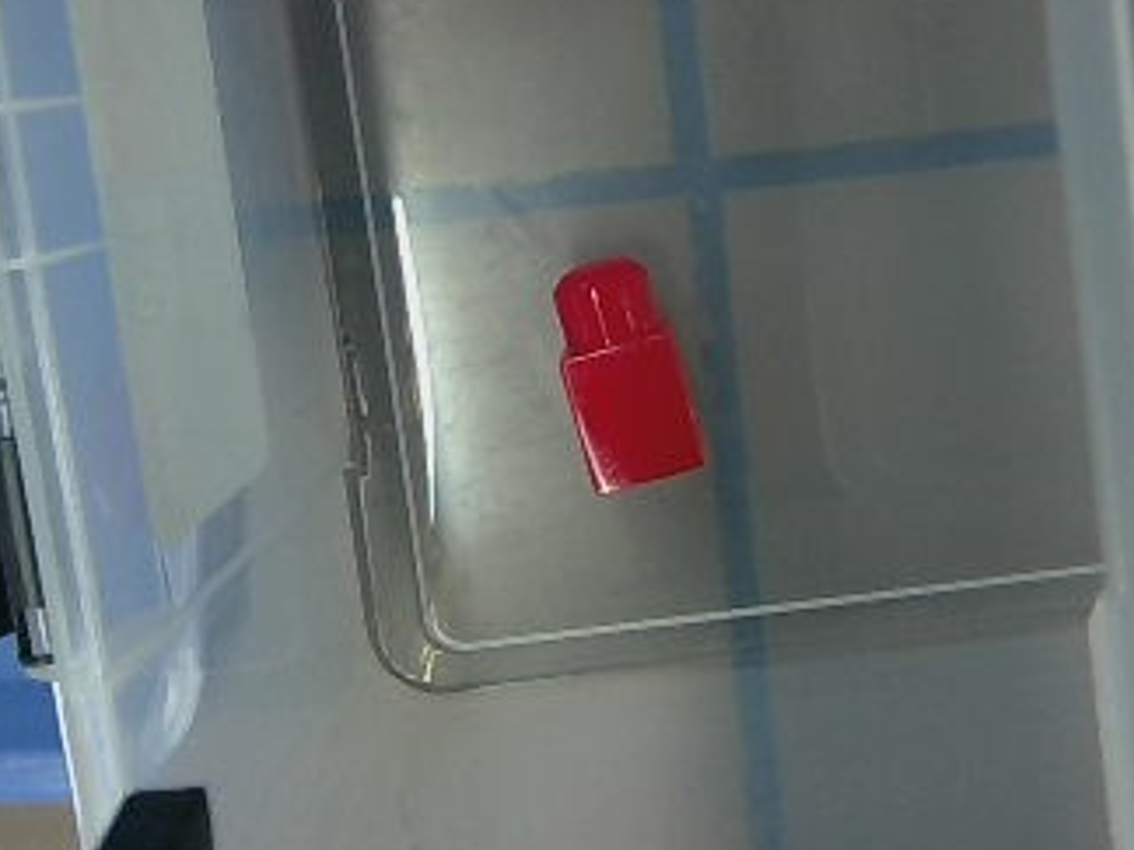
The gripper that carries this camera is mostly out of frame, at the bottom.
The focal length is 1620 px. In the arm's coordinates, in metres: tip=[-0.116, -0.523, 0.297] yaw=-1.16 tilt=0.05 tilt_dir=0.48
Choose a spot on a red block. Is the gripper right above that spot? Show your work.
Red block: at (628, 393)
Where the gripper would land: (633, 394)
Gap right in the picture ≈ -0.001 m
Gap up in the picture ≈ 0.000 m
Picture right, in the arm's axes = (cos(yaw), sin(yaw)) = (cos(-1.16), sin(-1.16)) = (0.399, -0.917)
Picture up, in the arm's axes = (-sin(yaw), cos(yaw)) = (0.917, 0.399)
Move = gap right × picture right + gap up × picture up = -0.001 × (0.399, -0.917) + 0.000 × (0.917, 0.399) = (0.000, 0.001) m
Goal = tip + move = (-0.116, -0.523) + (0.000, 0.001) = (-0.116, -0.522) m
Length of the move = √(0.000² + 0.001²) = 0.001 m
Lined up (within 0.02 m)? 0.001 < 0.02, so yes
